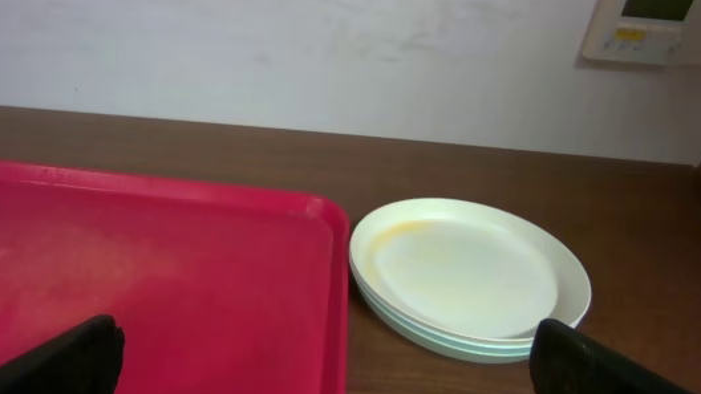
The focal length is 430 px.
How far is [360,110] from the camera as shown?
608 mm

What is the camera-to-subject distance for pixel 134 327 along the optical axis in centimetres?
29.0

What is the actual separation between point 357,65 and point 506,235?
0.296m

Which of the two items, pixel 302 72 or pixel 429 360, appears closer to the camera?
pixel 429 360

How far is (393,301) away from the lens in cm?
34.0

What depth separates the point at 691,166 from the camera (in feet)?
2.190

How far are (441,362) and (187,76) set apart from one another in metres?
0.479

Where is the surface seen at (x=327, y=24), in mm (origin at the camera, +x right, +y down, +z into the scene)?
(-30, -222, 544)

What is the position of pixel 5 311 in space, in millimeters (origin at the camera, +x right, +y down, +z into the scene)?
(-239, 79, 284)

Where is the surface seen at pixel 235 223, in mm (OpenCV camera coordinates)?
(-109, 25, 404)

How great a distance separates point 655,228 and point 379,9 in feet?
1.336

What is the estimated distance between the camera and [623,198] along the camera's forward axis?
551 millimetres

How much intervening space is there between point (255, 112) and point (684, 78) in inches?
23.19

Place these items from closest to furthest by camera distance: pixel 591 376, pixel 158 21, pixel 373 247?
pixel 591 376, pixel 373 247, pixel 158 21

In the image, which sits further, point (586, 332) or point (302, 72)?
point (302, 72)

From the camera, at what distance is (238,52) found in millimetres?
556

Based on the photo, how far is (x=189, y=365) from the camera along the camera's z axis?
27.1 centimetres

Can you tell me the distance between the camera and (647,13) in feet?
1.802

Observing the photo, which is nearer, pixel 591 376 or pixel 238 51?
pixel 591 376

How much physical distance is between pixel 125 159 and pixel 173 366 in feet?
0.999

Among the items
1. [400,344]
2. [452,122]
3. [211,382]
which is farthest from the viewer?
[452,122]

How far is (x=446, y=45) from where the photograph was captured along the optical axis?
56.5cm

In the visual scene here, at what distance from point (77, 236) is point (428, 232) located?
1.035ft
